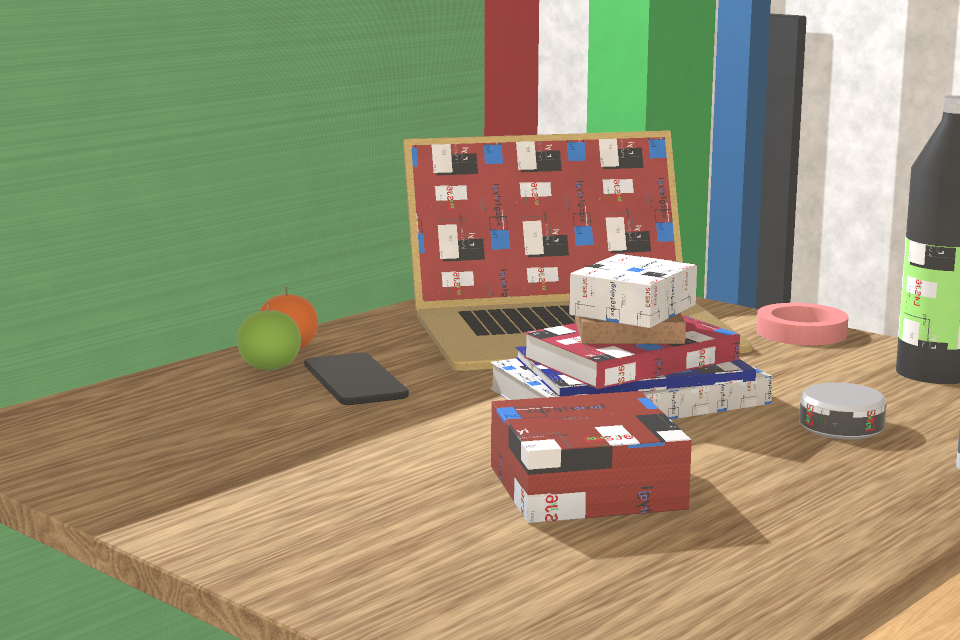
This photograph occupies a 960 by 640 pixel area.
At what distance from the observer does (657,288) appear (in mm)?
1604

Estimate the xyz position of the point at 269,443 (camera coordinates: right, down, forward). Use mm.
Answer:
(-207, 122, 1547)

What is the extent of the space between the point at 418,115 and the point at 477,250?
290 mm

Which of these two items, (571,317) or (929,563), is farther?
(571,317)

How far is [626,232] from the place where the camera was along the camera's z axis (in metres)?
2.062

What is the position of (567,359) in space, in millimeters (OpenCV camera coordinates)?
(90, 41, 1616)

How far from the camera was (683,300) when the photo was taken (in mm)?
1662

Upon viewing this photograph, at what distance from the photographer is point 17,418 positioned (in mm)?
1618

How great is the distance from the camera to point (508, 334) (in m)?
1.882

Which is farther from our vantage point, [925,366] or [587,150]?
[587,150]

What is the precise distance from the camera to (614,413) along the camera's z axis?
1433mm

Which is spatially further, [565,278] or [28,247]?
[565,278]

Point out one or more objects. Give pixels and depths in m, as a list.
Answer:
- phone (356, 378): 1.725 m
- can (842, 410): 1.551 m

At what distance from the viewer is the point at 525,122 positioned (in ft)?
13.319

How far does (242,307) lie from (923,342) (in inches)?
33.56

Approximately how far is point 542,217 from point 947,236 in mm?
549

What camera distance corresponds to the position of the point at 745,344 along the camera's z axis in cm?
184.5

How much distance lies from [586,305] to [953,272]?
409mm
